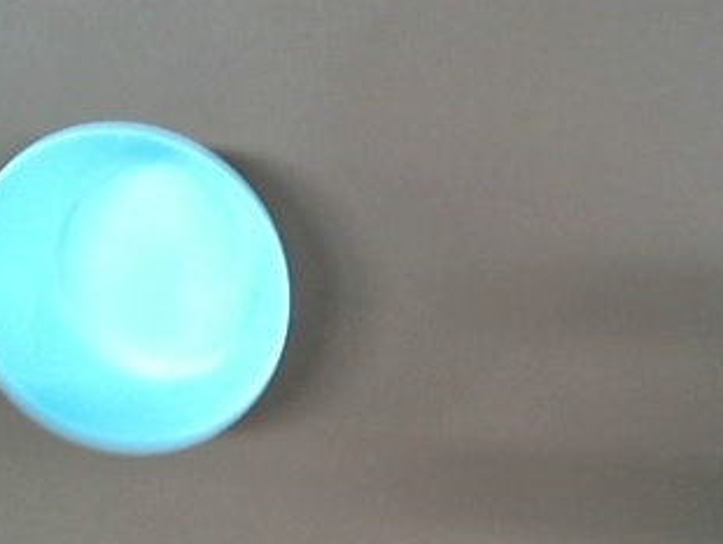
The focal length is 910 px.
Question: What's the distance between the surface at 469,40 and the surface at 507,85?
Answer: 0.022 m

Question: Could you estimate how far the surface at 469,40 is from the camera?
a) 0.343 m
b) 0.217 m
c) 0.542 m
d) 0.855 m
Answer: a

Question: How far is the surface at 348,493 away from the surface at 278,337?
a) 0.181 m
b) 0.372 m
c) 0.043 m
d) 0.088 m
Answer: d

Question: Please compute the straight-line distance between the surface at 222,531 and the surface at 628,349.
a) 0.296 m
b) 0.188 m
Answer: b

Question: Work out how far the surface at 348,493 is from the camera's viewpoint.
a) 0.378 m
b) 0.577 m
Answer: a

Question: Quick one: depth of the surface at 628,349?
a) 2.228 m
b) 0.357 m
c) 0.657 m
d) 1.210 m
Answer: b

